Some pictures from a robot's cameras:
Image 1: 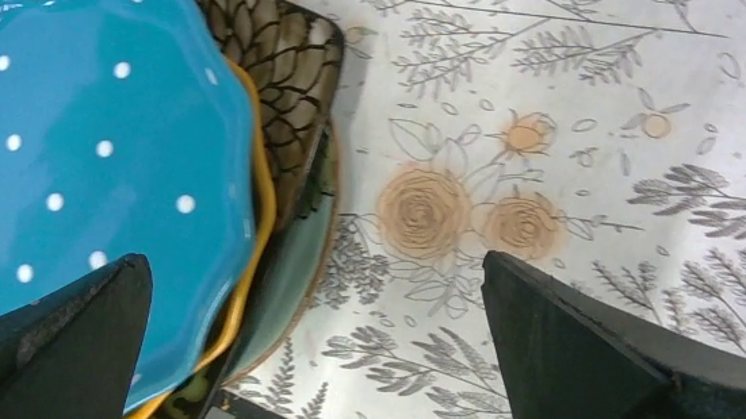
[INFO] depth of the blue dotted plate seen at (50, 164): 24.7 centimetres
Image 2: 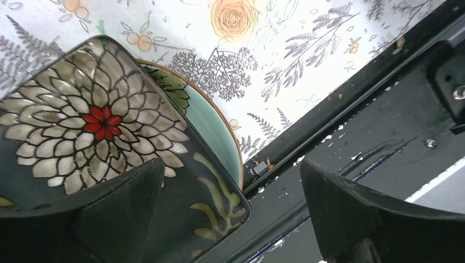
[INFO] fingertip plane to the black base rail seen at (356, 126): 7.3 centimetres
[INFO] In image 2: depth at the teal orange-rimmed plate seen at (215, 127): 19.3 centimetres
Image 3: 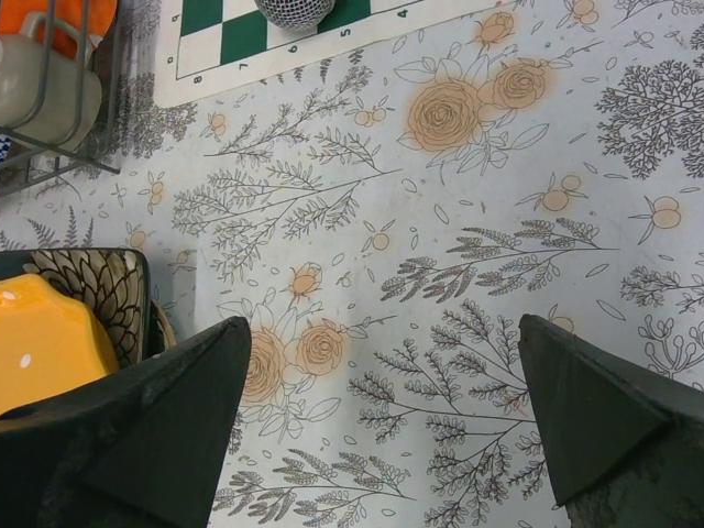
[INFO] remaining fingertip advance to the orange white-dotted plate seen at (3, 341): 6.2 centimetres
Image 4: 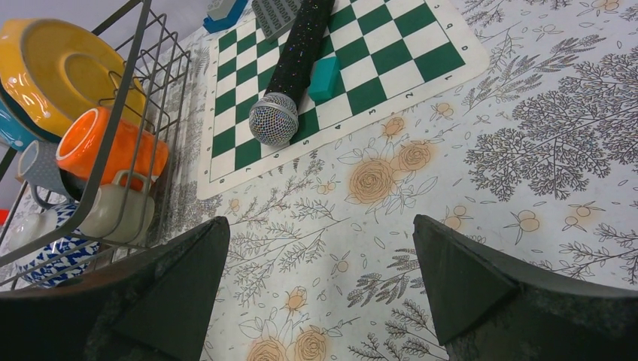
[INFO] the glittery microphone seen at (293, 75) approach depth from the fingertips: 23.2 centimetres
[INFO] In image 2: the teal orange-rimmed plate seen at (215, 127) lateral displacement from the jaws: left: 1.3 centimetres
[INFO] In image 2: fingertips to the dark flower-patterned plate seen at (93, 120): 11.8 centimetres
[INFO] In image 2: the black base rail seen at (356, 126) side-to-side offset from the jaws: right: 12.4 centimetres
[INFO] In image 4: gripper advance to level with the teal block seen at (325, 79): 23.1 centimetres
